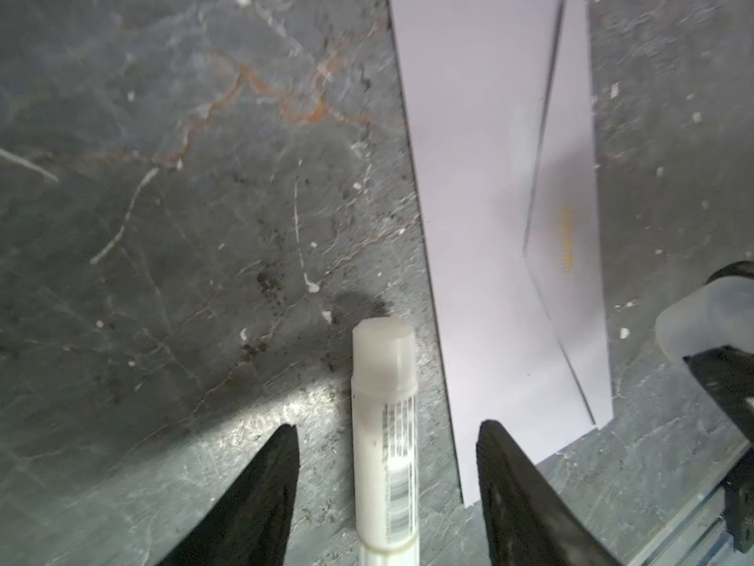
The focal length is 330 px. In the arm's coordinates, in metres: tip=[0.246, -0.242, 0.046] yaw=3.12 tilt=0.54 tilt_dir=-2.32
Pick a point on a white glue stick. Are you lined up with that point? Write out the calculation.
White glue stick: pixel (384, 385)
Where the gripper would land: (356, 399)
Error right in the image ≈ 0.009 m
Error up in the image ≈ 0.006 m
Image right, in the arm's axes = (cos(yaw), sin(yaw)) = (cos(3.12), sin(3.12)) = (-1.000, 0.022)
Image up, in the arm's axes = (-sin(yaw), cos(yaw)) = (-0.022, -1.000)
Move = error right · image right + error up · image up = 0.009 · (-1.000, 0.022) + 0.006 · (-0.022, -1.000) = (-0.009, -0.006) m
Goal = tip + move = (0.246, -0.242) + (-0.009, -0.006) = (0.237, -0.248) m
Length of the move = √((-0.009)² + (-0.006)²) = 0.011 m
Lined up (within 0.02 m)? 0.011 < 0.02, so yes
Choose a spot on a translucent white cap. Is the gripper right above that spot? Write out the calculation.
Translucent white cap: pixel (726, 324)
Where the gripper would land: (356, 399)
Error right in the image ≈ 0.092 m
Error up in the image ≈ 0.033 m
Image right, in the arm's axes = (cos(yaw), sin(yaw)) = (cos(3.12), sin(3.12)) = (-1.000, 0.022)
Image up, in the arm's axes = (-sin(yaw), cos(yaw)) = (-0.022, -1.000)
Move = error right · image right + error up · image up = 0.092 · (-1.000, 0.022) + 0.033 · (-0.022, -1.000) = (-0.093, -0.031) m
Goal = tip + move = (0.246, -0.242) + (-0.093, -0.031) = (0.153, -0.273) m
Length of the move = √((-0.093)² + (-0.031)²) = 0.098 m
Lined up (within 0.02 m)? 0.098 ≥ 0.02, so no
